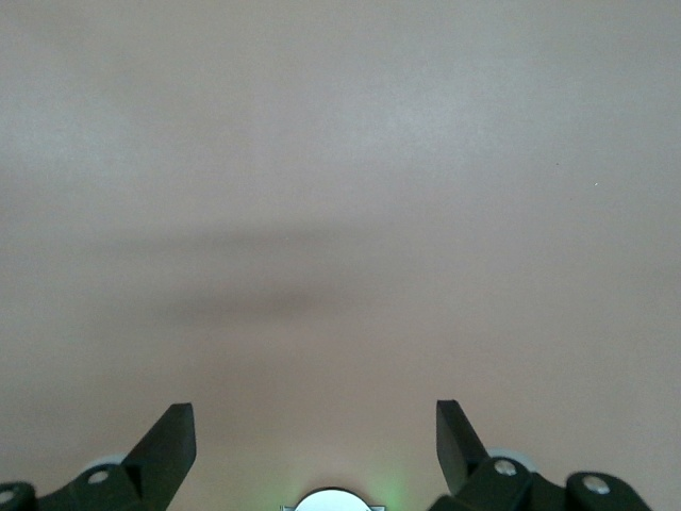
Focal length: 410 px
Query: From the camera's point of view, which is nearer: the point at 167,484 or the point at 479,318? Reply in plain English.
Result: Of the two, the point at 167,484 and the point at 479,318, the one nearest the camera is the point at 167,484.
Query: I want to know how far the point at 277,121 is from the camera. Measure in cm. Reply in plain English.
Result: Relative to the camera, the point at 277,121 sits at a depth of 59.7 centimeters.
Query: Length of the straight line joining the point at 311,110 and the point at 419,196 (cm)? Reply in plain English.
Result: The point at 419,196 lies at a distance from the point at 311,110 of about 20.2 centimeters.
Query: please estimate depth for the point at 428,186
Measure in cm. Reply in plain English.
Result: The scene depth at the point at 428,186 is 61.1 centimeters.
Query: Give me the depth of the point at 311,110. Measure in cm. Reply in plain English.
Result: Relative to the camera, the point at 311,110 sits at a depth of 59.2 centimeters.
Query: the depth at the point at 419,196 (cm)? Reply in plain English.
Result: The point at 419,196 has a depth from the camera of 61.4 centimeters.
Query: Camera distance of the point at 309,463 (cm)? Reply in plain English.
Result: From the lens, the point at 309,463 is about 72.0 centimeters away.
Query: Find the distance between the point at 277,121 and the point at 479,318. Measure in cm. Reply in plain English.
Result: From the point at 277,121 to the point at 479,318 it is 43.2 centimeters.
